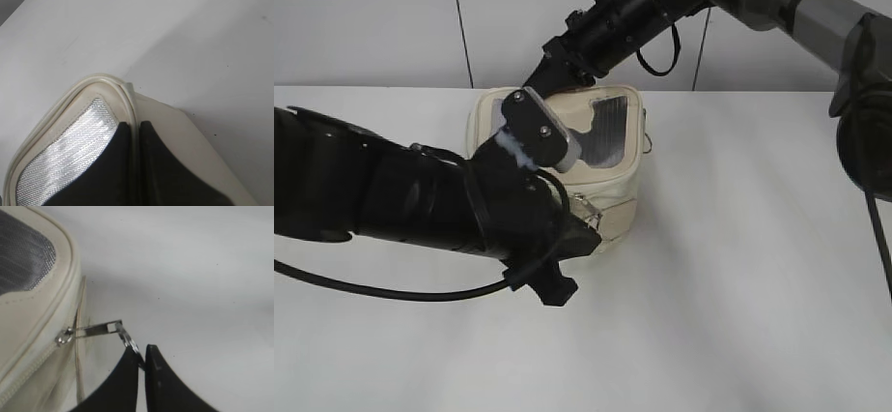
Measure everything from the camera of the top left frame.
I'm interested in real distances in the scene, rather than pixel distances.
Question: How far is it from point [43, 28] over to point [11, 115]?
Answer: 17.4 cm.

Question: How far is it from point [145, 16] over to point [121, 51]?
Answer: 5.6 cm.

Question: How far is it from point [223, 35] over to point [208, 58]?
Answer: 2.8 cm.

